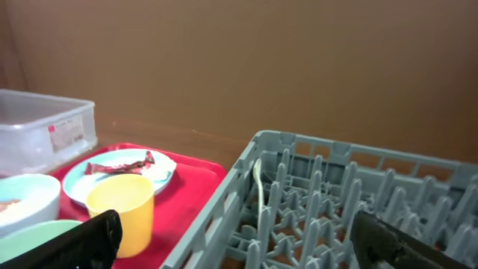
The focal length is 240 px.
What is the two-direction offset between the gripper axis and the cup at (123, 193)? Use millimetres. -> Shift 150 mm to the left and 133 mm down.
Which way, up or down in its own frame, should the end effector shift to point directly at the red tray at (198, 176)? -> It's down.
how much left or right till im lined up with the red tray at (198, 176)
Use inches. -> Roughly 3.1 in to the left.
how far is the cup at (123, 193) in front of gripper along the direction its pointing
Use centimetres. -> Looks like 18.3 cm.
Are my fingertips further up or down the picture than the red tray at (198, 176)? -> The fingertips are further down in the picture.
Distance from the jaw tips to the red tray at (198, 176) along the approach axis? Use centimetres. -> The red tray at (198, 176): 32.6 cm.
